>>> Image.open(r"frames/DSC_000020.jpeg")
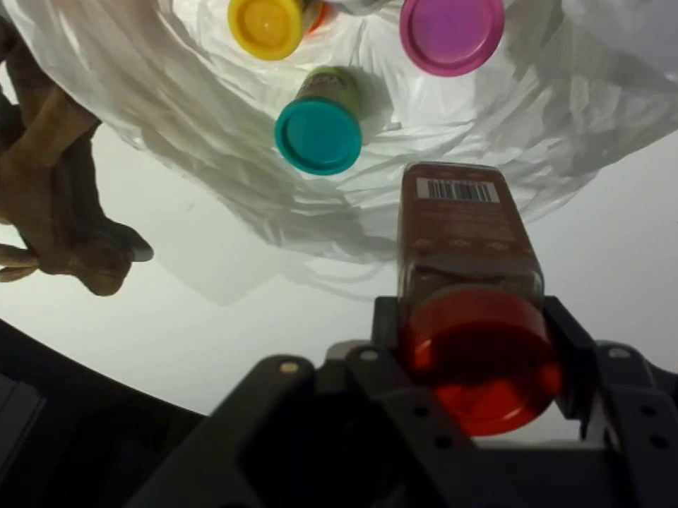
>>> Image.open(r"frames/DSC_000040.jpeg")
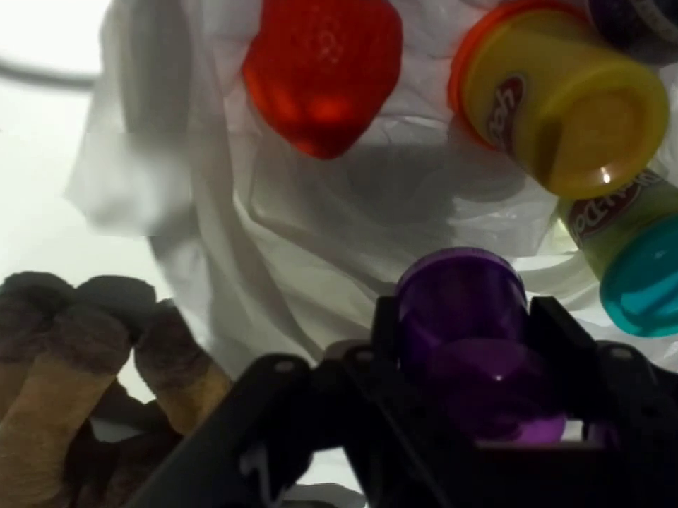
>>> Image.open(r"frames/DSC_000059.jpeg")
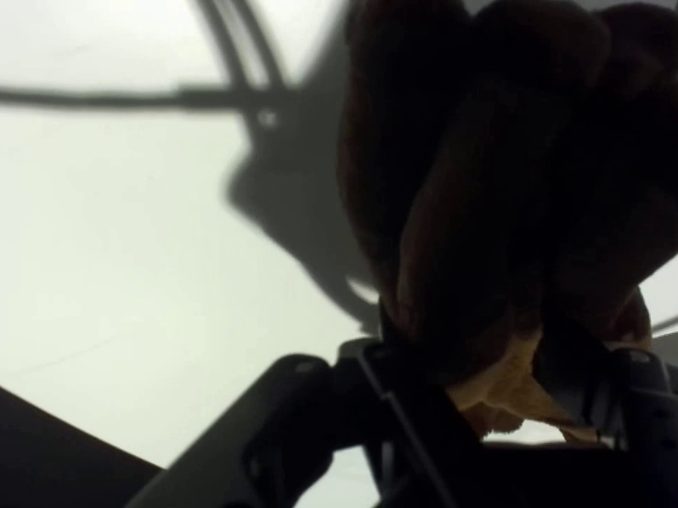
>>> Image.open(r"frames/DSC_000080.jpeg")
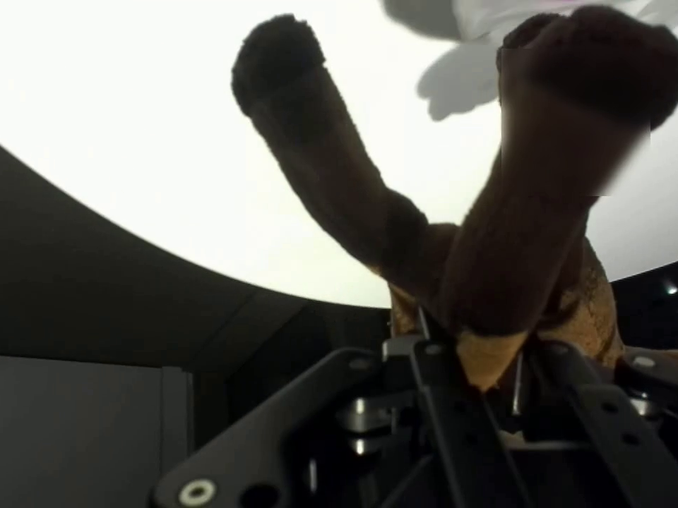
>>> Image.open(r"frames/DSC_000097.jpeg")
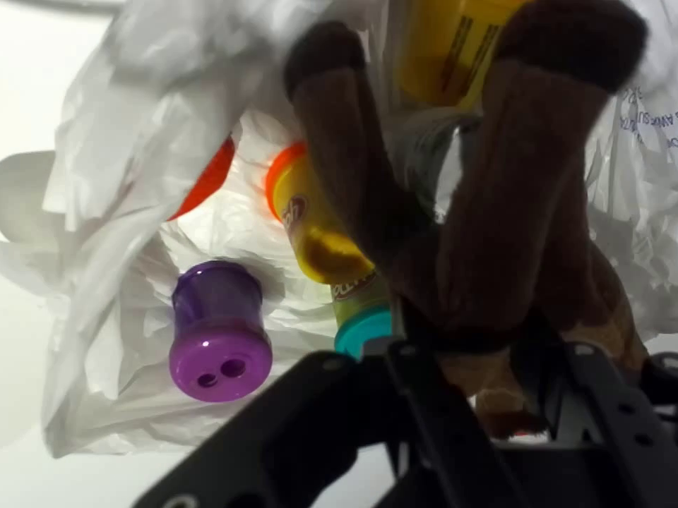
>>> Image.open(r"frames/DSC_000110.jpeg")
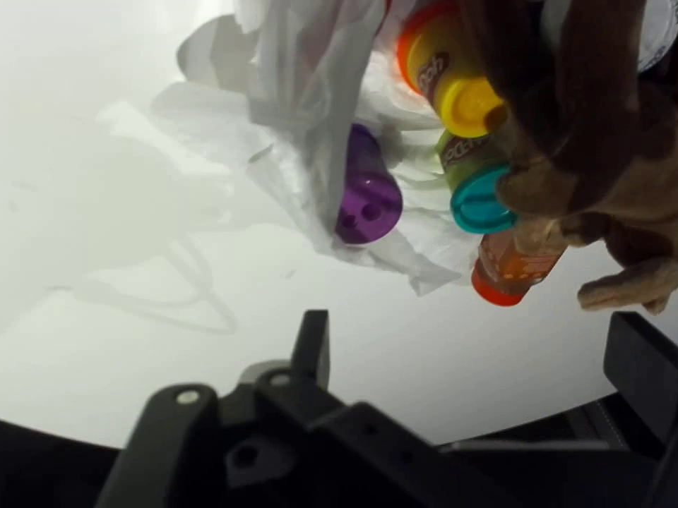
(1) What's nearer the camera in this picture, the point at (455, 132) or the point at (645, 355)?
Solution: The point at (645, 355)
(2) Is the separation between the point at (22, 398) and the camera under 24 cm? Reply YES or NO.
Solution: NO
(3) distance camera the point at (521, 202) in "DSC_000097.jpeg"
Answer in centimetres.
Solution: Approx. 11.8 cm
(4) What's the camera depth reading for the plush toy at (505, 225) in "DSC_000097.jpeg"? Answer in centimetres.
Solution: Approx. 12.0 cm
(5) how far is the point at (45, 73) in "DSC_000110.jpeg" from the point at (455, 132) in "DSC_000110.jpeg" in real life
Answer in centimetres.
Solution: Approx. 19.3 cm
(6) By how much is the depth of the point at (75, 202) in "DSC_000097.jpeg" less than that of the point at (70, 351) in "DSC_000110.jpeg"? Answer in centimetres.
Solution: 22.6 cm
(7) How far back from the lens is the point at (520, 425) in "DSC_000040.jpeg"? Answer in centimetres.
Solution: Approx. 12.2 cm
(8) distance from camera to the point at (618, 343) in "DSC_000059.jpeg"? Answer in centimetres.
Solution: Approx. 12.9 cm
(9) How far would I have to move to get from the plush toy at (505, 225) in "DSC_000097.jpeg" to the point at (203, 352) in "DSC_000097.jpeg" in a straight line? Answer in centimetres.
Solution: Approx. 15.7 cm
